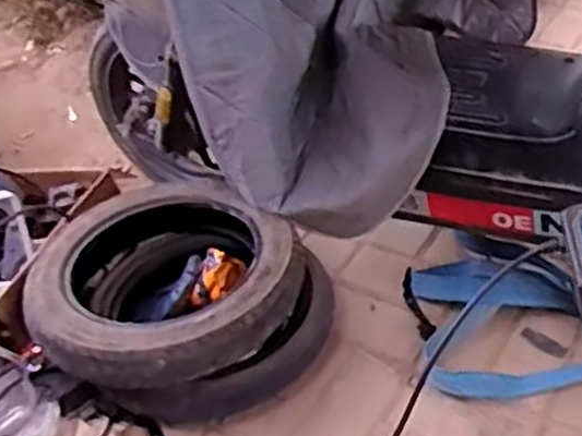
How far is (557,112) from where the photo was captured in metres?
0.90

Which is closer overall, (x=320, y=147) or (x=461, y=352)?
(x=320, y=147)

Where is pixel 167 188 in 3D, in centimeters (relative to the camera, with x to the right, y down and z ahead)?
(-17.2, -4.6, 121.1)

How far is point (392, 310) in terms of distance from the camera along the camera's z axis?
1.18 m

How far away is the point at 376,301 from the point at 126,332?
0.37 meters

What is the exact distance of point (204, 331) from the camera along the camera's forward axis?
101.9 cm

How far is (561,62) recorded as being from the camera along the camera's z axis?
0.99 meters

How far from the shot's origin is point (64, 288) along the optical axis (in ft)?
3.65

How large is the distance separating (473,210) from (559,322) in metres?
0.26

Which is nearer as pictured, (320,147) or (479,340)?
(320,147)

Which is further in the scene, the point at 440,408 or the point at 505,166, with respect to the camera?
the point at 440,408

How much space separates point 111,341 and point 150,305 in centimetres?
16.7

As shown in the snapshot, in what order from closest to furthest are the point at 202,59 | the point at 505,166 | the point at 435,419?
the point at 202,59 → the point at 505,166 → the point at 435,419

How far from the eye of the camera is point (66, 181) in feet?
4.46

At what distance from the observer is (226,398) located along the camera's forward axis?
106.2 centimetres

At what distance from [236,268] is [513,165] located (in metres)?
0.45

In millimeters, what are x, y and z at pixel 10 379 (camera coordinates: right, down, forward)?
(-351, 207, 1127)

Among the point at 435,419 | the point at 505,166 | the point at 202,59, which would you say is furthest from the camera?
the point at 435,419

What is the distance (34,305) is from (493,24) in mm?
759

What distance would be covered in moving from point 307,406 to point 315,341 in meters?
0.09

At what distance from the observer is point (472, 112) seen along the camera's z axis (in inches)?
37.23

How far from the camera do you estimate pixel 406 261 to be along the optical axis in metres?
1.25

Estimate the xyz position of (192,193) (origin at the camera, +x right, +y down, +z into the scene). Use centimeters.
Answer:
(-13.4, -3.8, 119.3)
